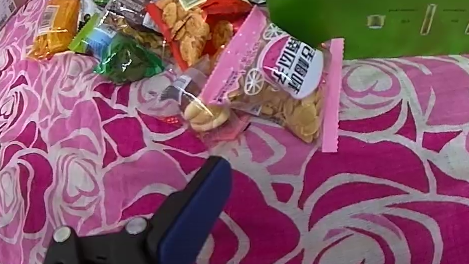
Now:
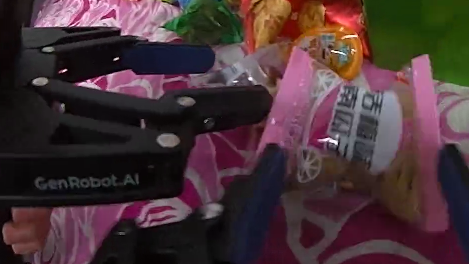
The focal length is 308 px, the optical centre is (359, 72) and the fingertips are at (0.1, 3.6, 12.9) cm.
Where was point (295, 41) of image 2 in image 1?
[216, 56]
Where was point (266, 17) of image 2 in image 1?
[192, 39]
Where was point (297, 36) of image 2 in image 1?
[214, 53]
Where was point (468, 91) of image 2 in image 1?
[356, 62]
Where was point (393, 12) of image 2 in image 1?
[293, 13]
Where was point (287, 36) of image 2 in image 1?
[207, 54]
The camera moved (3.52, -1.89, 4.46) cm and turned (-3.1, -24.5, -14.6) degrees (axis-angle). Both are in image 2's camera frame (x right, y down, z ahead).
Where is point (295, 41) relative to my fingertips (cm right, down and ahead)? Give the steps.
Same point in image 1: (216, 56)
Lens distortion: too large to triangulate
Depth by eye ≈ 17.9 cm
Right of the camera = (x − centre x) × depth ÷ focal length = (295 − 359) × 17.9 ÷ 308 = -3.7 cm
Down from the camera = (y − centre y) × depth ÷ focal length = (41 − 72) × 17.9 ÷ 308 = -1.8 cm
From the fingertips = (right, down, depth) − fingertips = (-3.7, -1.8, 17.9) − (0.1, 3.6, 12.9) = (-3.8, -5.4, 5.0) cm
Between the fingers? no
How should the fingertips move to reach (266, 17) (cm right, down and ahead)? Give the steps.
Same point in image 1: (192, 39)
Lens distortion: too large to triangulate
Depth by eye ≈ 16.5 cm
Right of the camera ≈ -5.2 cm
Down from the camera ≈ -3.1 cm
From the fingertips = (right, down, depth) − fingertips = (-5.2, -3.1, 16.5) − (0.1, 3.6, 12.9) = (-5.3, -6.7, 3.6) cm
Between the fingers? no
